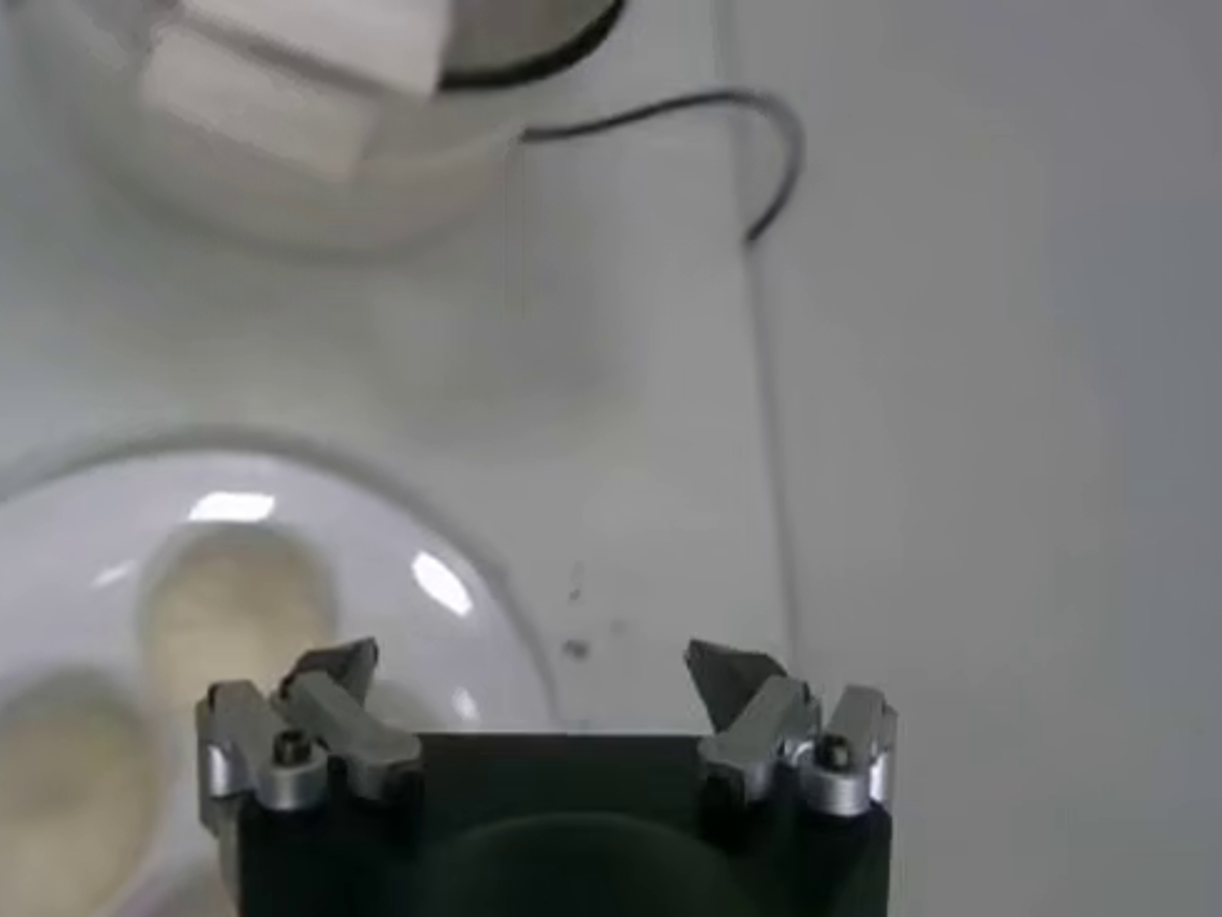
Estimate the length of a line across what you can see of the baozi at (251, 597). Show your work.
True span ≈ 8.5 cm
Opposite edges: (139, 631), (330, 575)
Span in the image = √((330 - 139)² + (631 - 575)²) = 199 px
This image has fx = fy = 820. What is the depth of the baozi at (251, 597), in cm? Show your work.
Distance from the camera = focal length · true span / span in the image = 820 · 8.5 / 199 = 35.0 cm
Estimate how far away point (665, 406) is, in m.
0.499
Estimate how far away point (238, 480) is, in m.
0.372
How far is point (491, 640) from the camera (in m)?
0.389
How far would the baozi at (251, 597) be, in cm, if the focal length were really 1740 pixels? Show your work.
Distance from the camera = focal length · true span / span in the image = 1740 · 8.5 / 199 = 74.3 cm
